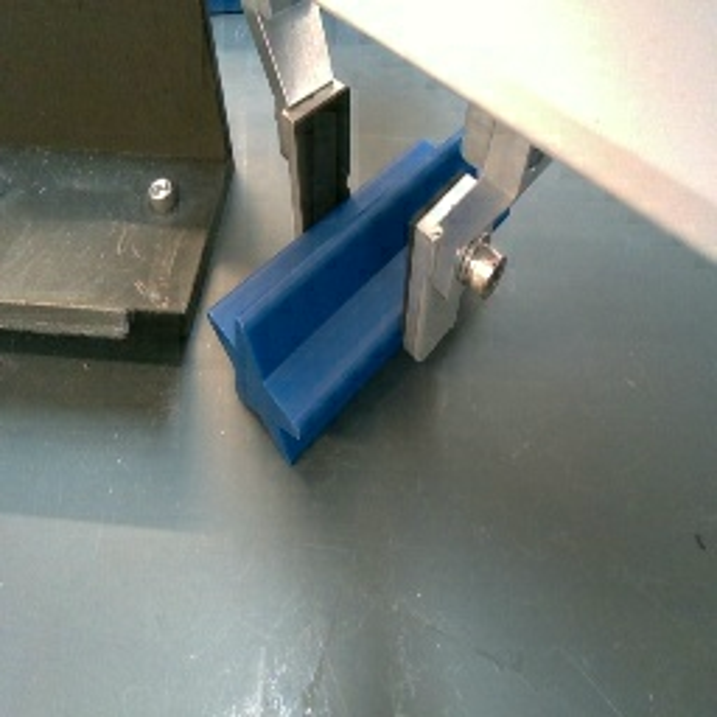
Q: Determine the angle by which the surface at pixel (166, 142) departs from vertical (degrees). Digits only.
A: 1
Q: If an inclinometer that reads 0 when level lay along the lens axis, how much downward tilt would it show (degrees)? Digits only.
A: 54
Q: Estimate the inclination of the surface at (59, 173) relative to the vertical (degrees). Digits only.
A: 89
